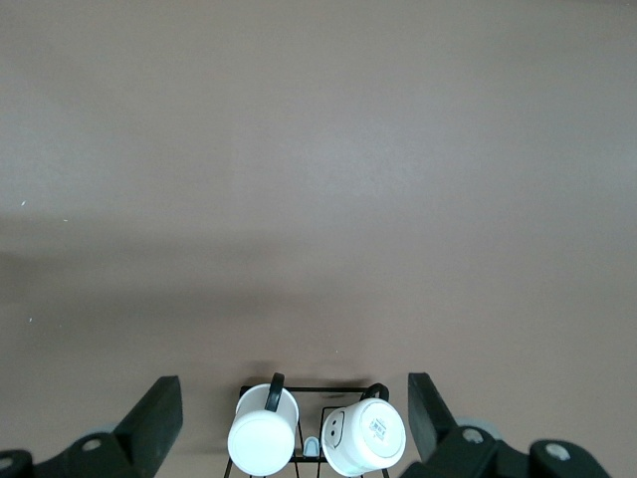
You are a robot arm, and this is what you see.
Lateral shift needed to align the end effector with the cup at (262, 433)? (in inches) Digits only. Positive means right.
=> -2.3
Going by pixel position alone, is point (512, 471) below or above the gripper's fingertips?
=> Below.
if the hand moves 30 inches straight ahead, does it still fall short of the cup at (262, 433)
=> No.
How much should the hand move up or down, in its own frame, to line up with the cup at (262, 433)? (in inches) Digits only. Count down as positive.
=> 8.3
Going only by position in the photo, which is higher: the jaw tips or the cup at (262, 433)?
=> The jaw tips.
